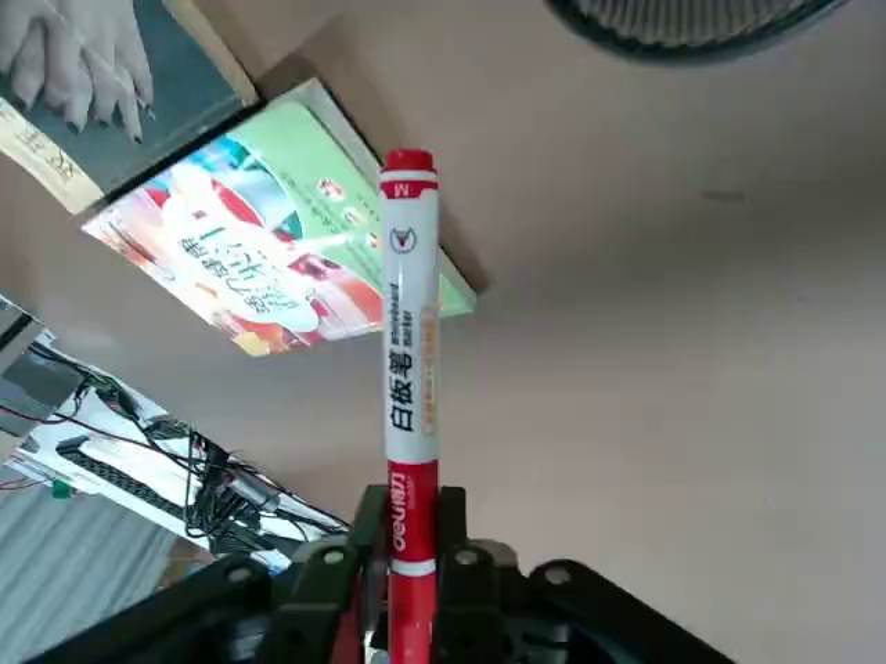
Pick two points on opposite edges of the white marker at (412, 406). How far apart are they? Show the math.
Actual span: about 1.2 cm
Opposite edges: (385, 407), (436, 406)
Span in the image = sqrt((436 - 385)^2 + (407 - 406)^2) = 51 px
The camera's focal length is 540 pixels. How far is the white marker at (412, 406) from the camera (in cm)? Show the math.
Distance = focal length * actual span / span in the image = 540 * 1.2 / 51 = 12.7 cm
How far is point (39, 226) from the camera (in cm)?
44.4
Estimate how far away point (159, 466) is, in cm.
87.0
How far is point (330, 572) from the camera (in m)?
0.10
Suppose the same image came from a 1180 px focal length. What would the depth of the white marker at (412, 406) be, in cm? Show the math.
Distance = focal length * actual span / span in the image = 1180 * 1.2 / 51 = 27.8 cm
